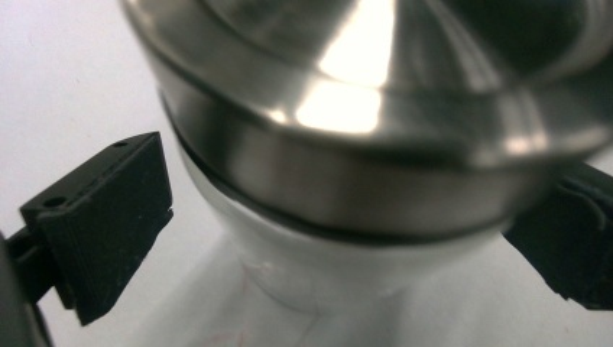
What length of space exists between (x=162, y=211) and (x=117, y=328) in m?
0.06

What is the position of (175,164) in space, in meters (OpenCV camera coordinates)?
(-0.057, -0.004, 0.136)

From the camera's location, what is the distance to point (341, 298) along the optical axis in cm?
11.0

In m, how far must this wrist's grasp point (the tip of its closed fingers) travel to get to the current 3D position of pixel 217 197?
0.05

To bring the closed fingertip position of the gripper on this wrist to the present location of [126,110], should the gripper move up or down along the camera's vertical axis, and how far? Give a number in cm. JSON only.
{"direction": "up", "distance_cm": 2.8}

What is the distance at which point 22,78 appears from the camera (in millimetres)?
168

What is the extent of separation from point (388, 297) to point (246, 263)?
0.182ft

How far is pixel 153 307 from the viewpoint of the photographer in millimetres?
115

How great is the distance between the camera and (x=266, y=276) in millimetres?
112

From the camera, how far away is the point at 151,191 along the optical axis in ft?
0.24

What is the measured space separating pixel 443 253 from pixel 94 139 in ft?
0.53

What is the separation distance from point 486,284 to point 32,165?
20.2 cm

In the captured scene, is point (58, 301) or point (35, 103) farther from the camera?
point (35, 103)

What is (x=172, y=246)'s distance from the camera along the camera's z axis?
12.6 cm

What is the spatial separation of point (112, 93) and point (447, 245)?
17.7 centimetres

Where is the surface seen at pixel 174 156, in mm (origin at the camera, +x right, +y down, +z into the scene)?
(-59, -8, 139)

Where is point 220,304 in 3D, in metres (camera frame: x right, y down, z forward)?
(-0.032, 0.049, 0.116)

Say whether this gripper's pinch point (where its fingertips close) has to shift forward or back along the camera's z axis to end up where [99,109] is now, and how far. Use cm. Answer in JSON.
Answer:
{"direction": "forward", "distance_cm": 5.2}

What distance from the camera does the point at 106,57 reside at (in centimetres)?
17.9

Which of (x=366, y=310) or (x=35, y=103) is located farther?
(x=35, y=103)

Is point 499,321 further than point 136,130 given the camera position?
No

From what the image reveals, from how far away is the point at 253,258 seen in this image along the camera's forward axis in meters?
0.11

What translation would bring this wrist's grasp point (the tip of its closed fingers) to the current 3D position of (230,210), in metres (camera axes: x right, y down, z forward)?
(-0.034, 0.019, 0.013)

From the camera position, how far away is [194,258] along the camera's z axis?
124mm
